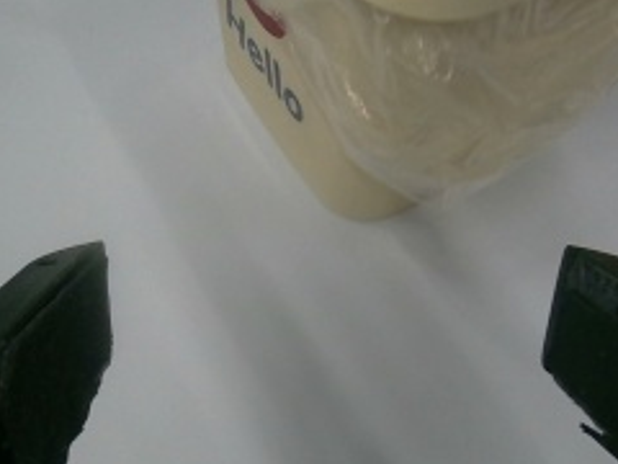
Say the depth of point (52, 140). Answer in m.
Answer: 0.281m from the camera.
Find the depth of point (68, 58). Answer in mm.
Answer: Maybe 307mm.
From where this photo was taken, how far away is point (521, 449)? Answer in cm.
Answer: The depth is 23.0cm.
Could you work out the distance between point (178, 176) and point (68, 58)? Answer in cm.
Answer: I get 10.3cm.
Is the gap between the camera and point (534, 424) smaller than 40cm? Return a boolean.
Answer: true
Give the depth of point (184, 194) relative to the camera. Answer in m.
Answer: 0.273m.
